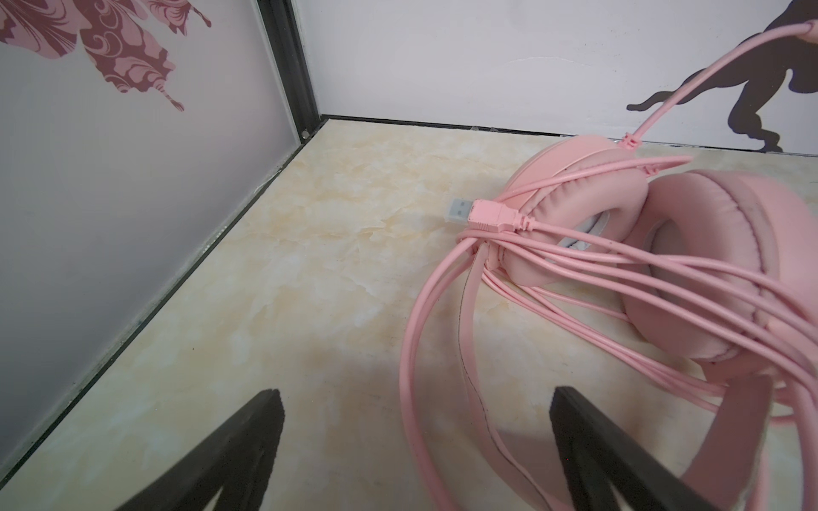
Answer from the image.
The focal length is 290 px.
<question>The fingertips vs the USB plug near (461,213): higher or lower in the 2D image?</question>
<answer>In the 2D image, the fingertips appear lower than the USB plug near (461,213).</answer>
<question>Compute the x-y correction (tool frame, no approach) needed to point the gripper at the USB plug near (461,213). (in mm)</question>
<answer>The horizontal and vertical correction to target the USB plug near (461,213) is 30 mm to the right and 26 mm up.</answer>
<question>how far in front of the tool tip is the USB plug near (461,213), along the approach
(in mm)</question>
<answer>Only counting the approach direction, the USB plug near (461,213) is forward of the fingertip plane by 97 mm.</answer>
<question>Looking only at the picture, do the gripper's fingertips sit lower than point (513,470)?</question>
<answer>No.</answer>
